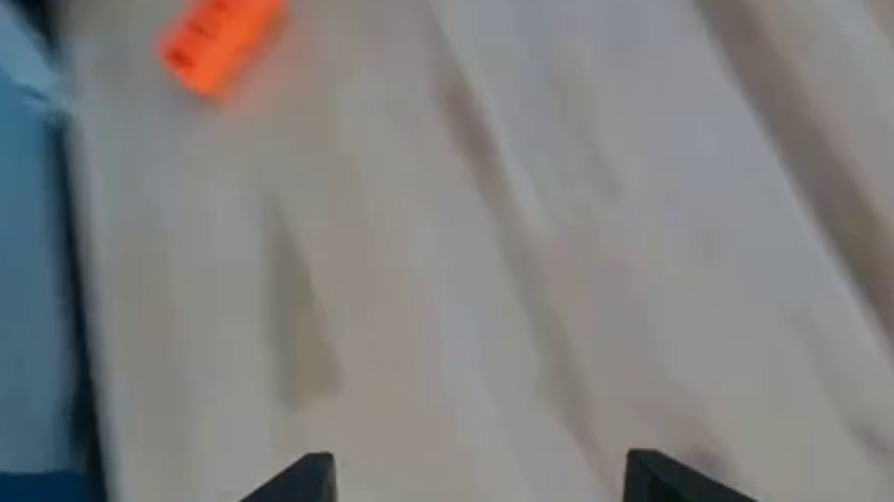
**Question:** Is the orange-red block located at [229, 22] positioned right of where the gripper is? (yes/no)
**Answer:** No.

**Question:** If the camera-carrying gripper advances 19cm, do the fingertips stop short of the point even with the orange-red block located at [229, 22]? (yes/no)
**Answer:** Yes.

